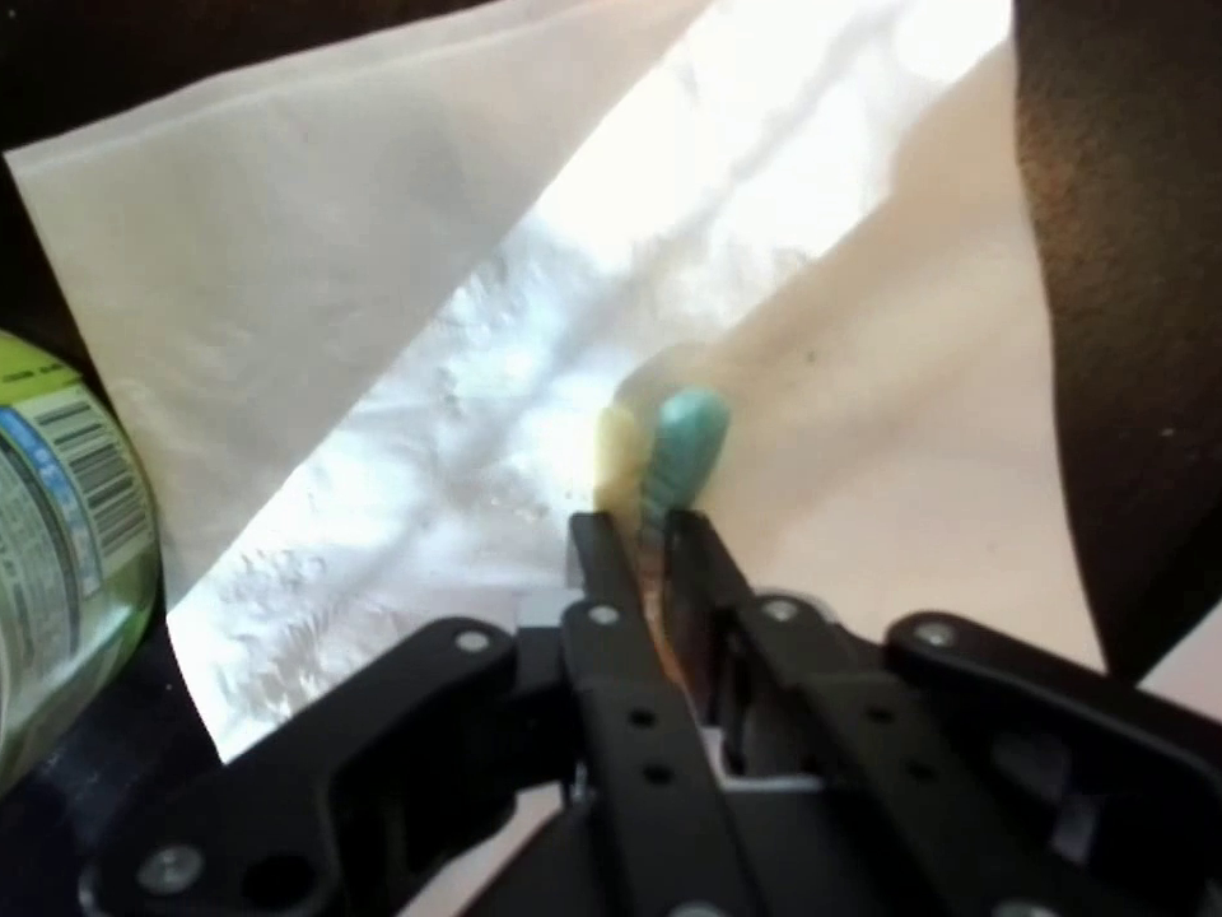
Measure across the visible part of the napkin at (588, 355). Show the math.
Actual span ≈ 16.9 cm
Edges: (116, 406), (1044, 307)
Span in the image = √((1044 - 116)² + (406 - 307)²) = 933 px
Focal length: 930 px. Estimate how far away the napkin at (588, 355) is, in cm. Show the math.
Distance = focal length × actual span / span in the image = 930 × 16.9 / 933 = 16.8 cm
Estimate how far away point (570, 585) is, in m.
0.160
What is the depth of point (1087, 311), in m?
0.168
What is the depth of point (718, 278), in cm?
16.6
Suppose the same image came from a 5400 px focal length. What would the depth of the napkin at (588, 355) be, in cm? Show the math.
Distance = focal length × actual span / span in the image = 5400 × 16.9 / 933 = 97.8 cm
